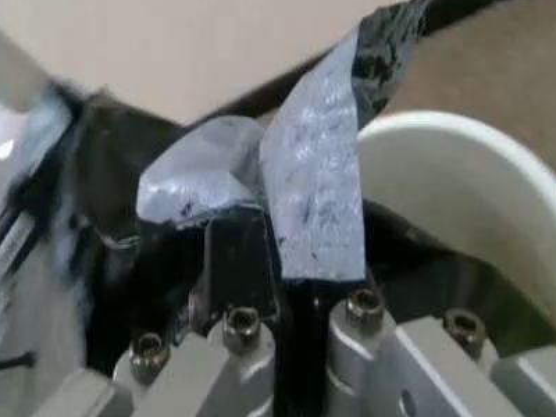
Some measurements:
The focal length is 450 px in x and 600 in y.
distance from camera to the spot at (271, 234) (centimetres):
11.9
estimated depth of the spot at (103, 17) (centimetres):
70.2
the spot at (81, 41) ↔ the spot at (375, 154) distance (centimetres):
57.6
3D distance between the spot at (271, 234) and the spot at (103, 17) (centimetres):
69.3
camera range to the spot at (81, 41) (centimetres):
73.9
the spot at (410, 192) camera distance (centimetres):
41.4
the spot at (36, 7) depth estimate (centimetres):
68.7
